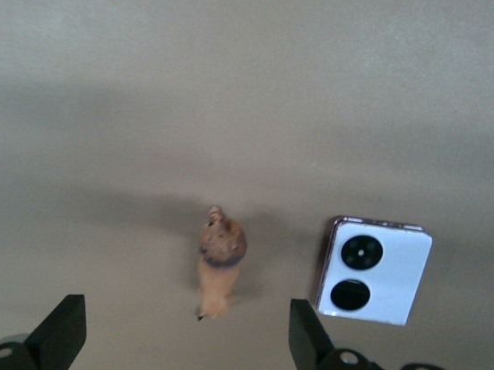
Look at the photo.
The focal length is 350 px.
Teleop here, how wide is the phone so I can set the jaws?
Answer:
Roughly 0.08 m.
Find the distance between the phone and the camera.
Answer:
Roughly 0.28 m.
